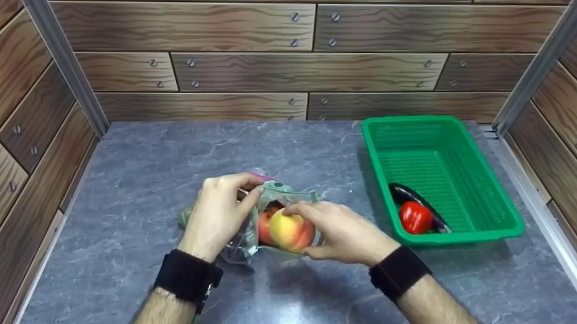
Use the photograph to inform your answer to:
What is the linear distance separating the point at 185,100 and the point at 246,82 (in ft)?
0.617

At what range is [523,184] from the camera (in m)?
0.917

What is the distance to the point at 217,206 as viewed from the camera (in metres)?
0.496

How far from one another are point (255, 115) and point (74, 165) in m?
0.499

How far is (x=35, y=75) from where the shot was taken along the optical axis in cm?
73.0

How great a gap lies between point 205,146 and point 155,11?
359 millimetres

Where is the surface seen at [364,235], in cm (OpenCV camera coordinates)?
(11.8, 11.5, 53.5)

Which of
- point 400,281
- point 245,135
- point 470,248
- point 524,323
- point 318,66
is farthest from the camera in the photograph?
point 245,135

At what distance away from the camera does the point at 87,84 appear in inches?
34.33

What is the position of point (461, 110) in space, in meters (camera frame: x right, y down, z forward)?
(0.518, -0.156, 1.008)

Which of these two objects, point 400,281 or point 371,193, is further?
point 371,193

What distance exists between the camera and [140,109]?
0.960 meters

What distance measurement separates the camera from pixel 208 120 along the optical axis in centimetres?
100.2

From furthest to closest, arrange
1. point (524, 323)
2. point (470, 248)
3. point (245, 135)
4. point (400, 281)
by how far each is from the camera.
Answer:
point (245, 135)
point (470, 248)
point (524, 323)
point (400, 281)

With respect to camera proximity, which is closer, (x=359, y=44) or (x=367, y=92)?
(x=359, y=44)

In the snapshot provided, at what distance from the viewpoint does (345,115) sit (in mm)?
999

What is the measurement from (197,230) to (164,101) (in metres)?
0.581

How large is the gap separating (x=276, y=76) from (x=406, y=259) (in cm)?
56.6

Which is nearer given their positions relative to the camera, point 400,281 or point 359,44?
point 400,281

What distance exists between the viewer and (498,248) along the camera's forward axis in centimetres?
77.1

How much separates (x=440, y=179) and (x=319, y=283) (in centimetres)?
42.6

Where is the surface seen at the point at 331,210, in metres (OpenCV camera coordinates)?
(0.071, 0.080, 0.568)

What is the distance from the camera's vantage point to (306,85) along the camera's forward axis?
912 mm
